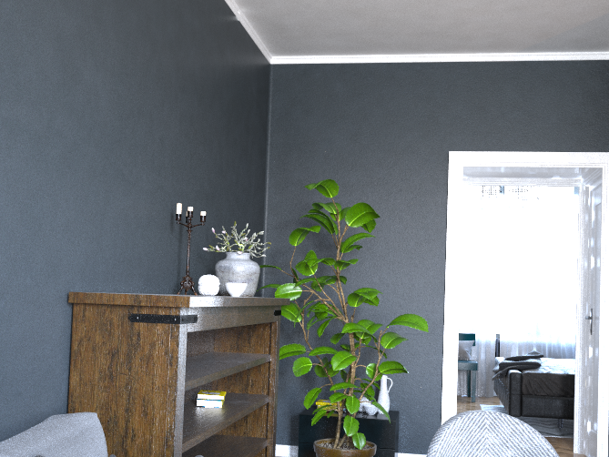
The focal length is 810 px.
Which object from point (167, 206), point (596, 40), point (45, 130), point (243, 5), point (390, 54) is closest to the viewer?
point (45, 130)

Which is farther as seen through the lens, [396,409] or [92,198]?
[396,409]

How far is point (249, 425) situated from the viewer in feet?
15.0

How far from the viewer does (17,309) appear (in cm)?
257

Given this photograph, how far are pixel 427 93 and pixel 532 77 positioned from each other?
0.76 metres

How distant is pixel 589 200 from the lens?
658cm

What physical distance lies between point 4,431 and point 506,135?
14.3ft

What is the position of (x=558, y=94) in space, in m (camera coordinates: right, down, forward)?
(1.82, -0.96, 5.84)

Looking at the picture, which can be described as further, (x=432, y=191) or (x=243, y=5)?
(x=432, y=191)

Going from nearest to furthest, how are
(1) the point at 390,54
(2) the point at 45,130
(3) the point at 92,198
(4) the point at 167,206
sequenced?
(2) the point at 45,130 → (3) the point at 92,198 → (4) the point at 167,206 → (1) the point at 390,54

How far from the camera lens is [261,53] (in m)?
5.92

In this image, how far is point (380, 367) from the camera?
4741mm

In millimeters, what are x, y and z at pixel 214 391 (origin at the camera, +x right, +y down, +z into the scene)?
(-465, 844, 4139)

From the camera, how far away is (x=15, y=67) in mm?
2538

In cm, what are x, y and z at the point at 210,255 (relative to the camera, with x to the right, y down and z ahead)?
(-55, 16, 472)

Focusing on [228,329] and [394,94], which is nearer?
[228,329]

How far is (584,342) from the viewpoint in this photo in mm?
6511

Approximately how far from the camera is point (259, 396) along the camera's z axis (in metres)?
4.50

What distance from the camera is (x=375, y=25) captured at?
5409 mm

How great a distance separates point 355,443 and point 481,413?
79.8 inches

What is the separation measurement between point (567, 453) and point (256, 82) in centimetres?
382

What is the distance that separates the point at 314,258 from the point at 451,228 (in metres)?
1.46

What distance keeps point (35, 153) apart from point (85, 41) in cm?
58
